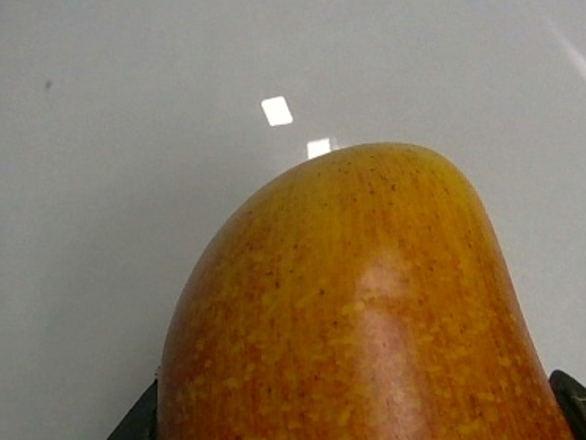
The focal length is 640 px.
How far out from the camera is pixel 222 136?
6.03 inches

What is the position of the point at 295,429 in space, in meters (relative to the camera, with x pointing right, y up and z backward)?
(0.000, -0.022, -0.064)

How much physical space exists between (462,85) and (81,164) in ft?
0.33

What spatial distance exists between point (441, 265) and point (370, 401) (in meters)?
0.02

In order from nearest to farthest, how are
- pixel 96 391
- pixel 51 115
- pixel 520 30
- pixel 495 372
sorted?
pixel 495 372 < pixel 96 391 < pixel 51 115 < pixel 520 30

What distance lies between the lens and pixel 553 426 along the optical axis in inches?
2.90

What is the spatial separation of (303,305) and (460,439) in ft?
0.07

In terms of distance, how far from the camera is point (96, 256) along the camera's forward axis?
0.14 m

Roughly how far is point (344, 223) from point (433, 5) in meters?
0.13

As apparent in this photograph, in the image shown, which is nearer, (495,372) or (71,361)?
(495,372)

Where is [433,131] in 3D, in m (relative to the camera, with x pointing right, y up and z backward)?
(0.037, 0.023, -0.167)

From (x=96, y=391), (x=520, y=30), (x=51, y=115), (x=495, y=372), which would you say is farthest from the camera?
(x=520, y=30)

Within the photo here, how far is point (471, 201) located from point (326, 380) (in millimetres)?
35

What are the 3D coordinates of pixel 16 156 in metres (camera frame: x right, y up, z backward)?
(-0.061, 0.014, -0.143)

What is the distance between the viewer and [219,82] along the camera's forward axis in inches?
6.26

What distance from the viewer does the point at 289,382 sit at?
0.217ft

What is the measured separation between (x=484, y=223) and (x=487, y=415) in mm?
28

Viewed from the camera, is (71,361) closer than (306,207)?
No

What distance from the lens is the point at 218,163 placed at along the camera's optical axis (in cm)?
15.0

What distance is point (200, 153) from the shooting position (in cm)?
15.0

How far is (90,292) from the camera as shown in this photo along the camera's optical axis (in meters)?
0.13

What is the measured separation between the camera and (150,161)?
0.15 m

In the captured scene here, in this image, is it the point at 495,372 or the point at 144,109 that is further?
the point at 144,109
